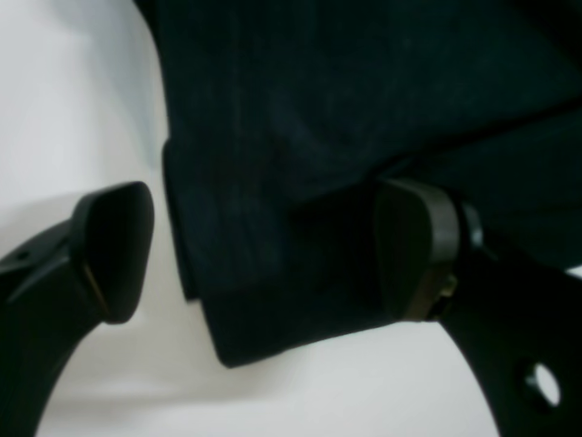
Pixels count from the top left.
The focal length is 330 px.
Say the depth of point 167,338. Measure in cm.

roughly 14.0 cm

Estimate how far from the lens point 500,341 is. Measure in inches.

roughly 2.6 in

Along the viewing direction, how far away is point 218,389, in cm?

roughly 14.3 cm

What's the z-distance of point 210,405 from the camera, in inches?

roughly 5.7 in

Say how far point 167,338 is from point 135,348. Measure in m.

roughly 0.018 m

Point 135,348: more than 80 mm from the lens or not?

yes

